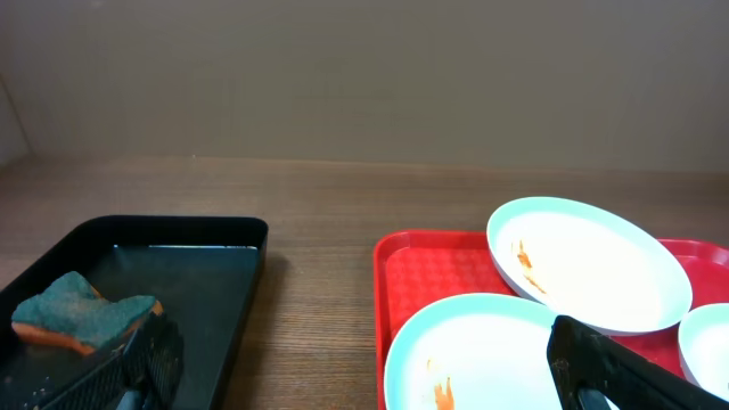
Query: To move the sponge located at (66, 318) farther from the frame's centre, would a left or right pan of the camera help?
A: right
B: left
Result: A: right
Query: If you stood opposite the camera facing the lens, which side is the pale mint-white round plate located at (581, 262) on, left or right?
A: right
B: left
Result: B: left
